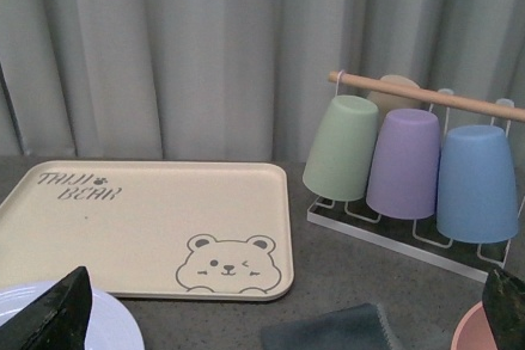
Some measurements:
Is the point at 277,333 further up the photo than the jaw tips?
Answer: no
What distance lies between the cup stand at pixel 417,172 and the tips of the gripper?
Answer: approx. 44.0cm
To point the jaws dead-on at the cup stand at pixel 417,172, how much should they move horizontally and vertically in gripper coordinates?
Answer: 17.9cm right / 18.1cm down
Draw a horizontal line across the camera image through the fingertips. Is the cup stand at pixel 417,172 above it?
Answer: yes
